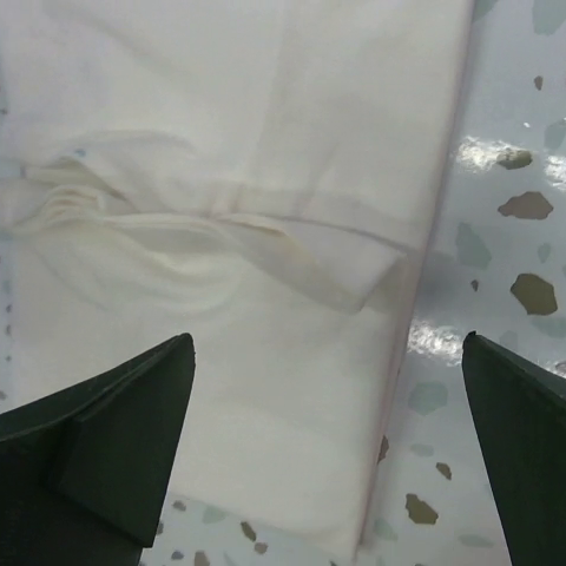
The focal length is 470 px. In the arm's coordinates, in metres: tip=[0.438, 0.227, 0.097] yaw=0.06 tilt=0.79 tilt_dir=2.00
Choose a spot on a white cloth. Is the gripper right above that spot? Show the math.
White cloth: at (234, 158)
Where the gripper would land: (387, 303)
Offset right in the image: about -0.080 m
Offset up in the image: about 0.072 m
Image right, in the arm's axes = (cos(yaw), sin(yaw)) = (cos(0.06), sin(0.06)) = (0.998, 0.060)
Image up, in the arm's axes = (-sin(yaw), cos(yaw)) = (-0.060, 0.998)
Move = offset right * image right + offset up * image up = -0.080 * (0.998, 0.060) + 0.072 * (-0.060, 0.998) = (-0.084, 0.067) m
Target = tip + move = (0.438, 0.227) + (-0.084, 0.067) = (0.354, 0.294) m
Distance to move = sqrt((-0.084)^2 + 0.067^2) = 0.107 m
Lined up (within 0.02 m)? 0.107 >= 0.02, so no
